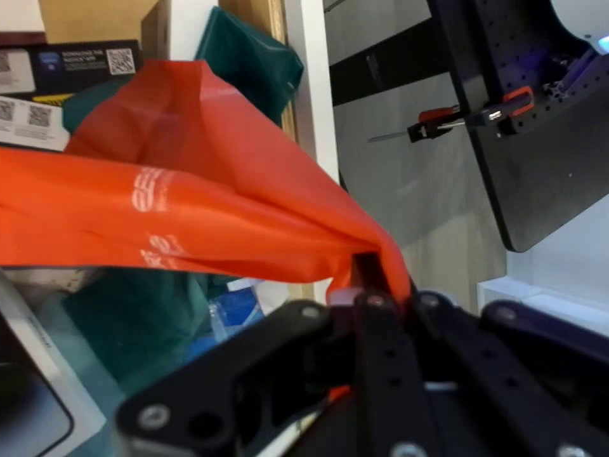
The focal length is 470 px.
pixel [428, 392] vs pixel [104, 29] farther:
Pixel [104, 29].
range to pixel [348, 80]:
90 centimeters.
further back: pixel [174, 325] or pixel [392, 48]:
Pixel [392, 48].
